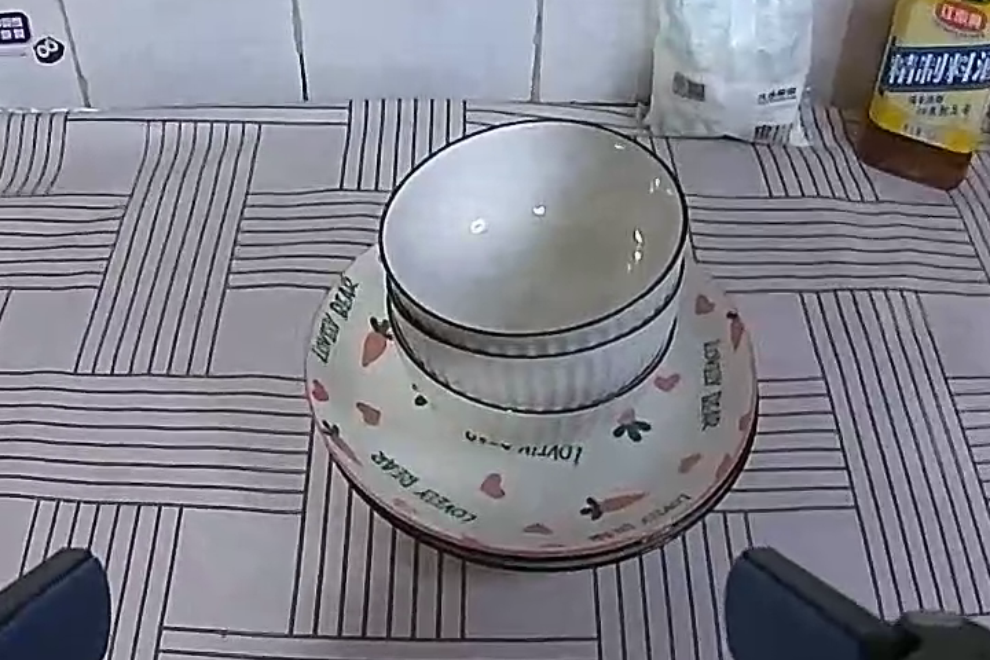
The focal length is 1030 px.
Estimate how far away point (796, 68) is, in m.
0.586
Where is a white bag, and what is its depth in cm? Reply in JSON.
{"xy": [734, 2], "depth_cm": 56.4}
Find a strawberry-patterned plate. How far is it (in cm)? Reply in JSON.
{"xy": [520, 492], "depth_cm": 40.6}
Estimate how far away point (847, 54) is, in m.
0.634
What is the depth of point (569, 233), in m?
0.404
